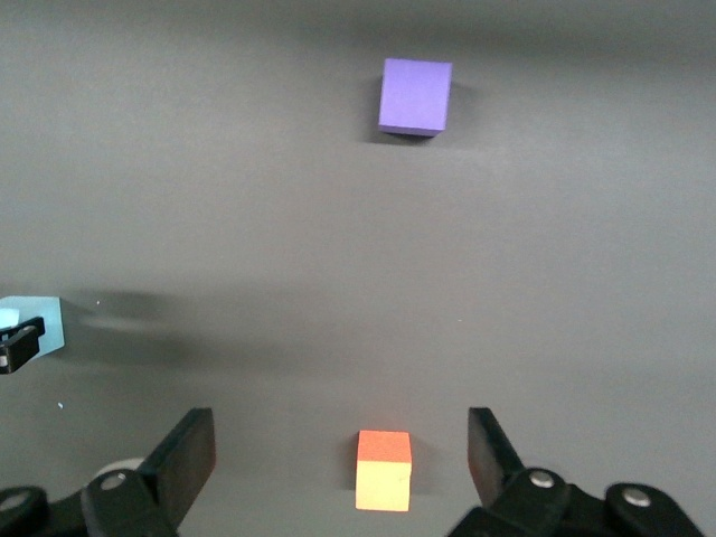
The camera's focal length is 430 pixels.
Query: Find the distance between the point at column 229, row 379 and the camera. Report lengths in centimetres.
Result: Its depth is about 52.8 centimetres.
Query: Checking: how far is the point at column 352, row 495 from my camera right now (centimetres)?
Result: That's 55.4 centimetres.
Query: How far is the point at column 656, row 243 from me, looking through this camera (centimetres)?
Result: Close to 47.4 centimetres.
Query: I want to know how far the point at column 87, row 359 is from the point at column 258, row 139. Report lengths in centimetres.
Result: About 34.6 centimetres apart.
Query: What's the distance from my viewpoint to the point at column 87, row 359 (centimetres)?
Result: Somewhere near 53.1 centimetres.
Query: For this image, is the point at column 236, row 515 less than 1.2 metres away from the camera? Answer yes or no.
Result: Yes.
